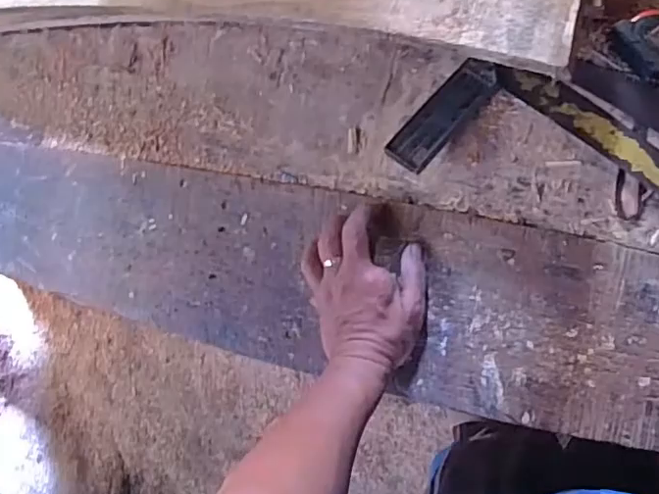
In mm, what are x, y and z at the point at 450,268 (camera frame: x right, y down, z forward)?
(113, 20, 554)

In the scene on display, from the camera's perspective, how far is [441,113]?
0.538 m

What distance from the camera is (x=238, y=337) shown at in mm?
635

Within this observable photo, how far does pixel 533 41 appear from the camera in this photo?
1.344 ft

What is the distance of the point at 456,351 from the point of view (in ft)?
1.785

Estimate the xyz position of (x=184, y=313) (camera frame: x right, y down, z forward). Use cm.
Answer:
(-16.7, 6.8, 66.3)

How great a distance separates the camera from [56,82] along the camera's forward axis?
0.783m

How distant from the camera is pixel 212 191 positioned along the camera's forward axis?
65.4 centimetres

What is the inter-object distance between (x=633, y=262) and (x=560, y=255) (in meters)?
0.068

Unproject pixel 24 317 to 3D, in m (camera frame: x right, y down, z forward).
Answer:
(-1.028, 0.186, 1.792)

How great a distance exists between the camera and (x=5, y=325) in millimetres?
1814

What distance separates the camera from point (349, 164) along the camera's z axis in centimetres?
60.4

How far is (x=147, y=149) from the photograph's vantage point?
0.701 meters
